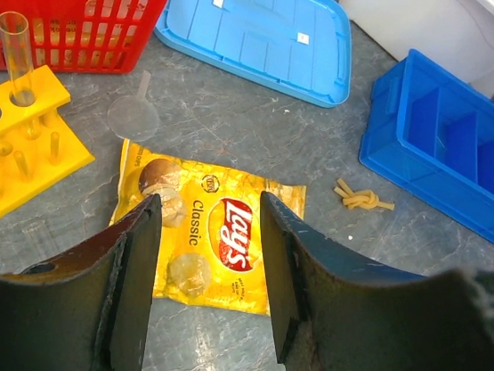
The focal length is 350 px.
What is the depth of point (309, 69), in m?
0.569
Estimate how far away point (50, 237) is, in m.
0.356
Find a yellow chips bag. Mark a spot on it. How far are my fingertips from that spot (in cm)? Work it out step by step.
Where the fingertips would meet: pixel (209, 204), depth ≈ 14.9 cm
Yellow chips bag: pixel (210, 259), depth ≈ 38.3 cm
Forward = object depth − fingertip depth = 38.3 − 14.9 = 23.4 cm
Right of the fingertips ≈ -0.2 cm
Down from the fingertips ≈ 9.1 cm
Total distance = √(forward² + right² + down²) = √(23.4² + (-0.2)² + 9.1²) = 25.1 cm
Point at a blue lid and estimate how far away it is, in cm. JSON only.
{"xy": [236, 14], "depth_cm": 55.6}
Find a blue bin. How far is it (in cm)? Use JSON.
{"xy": [427, 141], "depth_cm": 54.6}
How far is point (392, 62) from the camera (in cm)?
67.0
